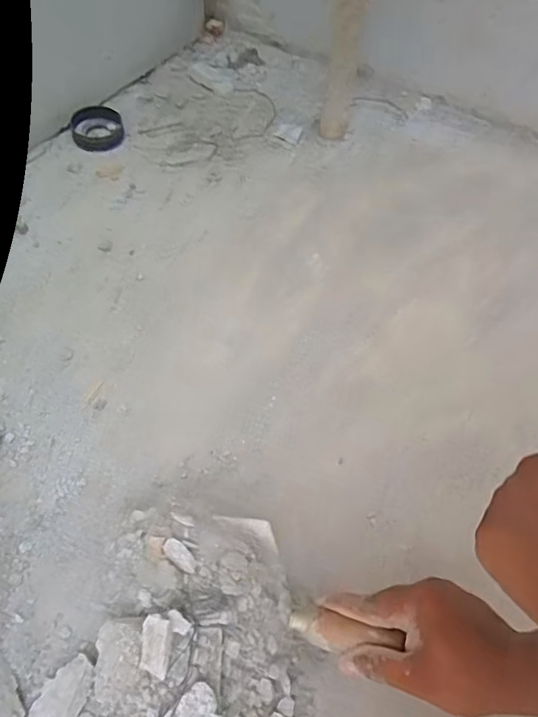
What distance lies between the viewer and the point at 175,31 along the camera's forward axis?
1059 mm

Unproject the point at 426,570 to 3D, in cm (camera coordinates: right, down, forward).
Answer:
(15.1, 20.3, 50.7)

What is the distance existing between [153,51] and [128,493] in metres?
0.892

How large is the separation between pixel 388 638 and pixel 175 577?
16.6 cm

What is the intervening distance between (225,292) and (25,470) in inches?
12.89

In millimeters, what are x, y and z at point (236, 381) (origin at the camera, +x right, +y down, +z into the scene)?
(-39, 27, 628)

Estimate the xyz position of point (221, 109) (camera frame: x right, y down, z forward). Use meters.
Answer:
(-0.087, -0.461, 0.980)

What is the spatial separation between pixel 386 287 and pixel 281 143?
1.207 feet

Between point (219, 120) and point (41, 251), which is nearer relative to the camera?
point (41, 251)

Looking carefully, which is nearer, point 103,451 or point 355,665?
point 355,665

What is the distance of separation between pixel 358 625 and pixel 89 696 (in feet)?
0.723

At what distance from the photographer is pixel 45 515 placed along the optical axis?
20.47 inches

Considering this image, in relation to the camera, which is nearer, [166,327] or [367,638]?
[367,638]

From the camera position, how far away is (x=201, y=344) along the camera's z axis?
657mm

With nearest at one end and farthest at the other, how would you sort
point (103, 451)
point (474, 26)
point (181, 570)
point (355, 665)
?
point (355, 665) → point (181, 570) → point (103, 451) → point (474, 26)

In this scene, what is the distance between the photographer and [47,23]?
84.2 cm

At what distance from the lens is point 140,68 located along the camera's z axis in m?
1.025

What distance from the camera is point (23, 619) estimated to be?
1.515 feet

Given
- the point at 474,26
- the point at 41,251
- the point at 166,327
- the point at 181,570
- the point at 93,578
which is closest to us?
the point at 181,570

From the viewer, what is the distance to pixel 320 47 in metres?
1.081

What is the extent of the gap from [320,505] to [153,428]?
199 millimetres

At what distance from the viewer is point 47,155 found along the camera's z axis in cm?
87.7

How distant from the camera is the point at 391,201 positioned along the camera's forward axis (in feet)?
2.742
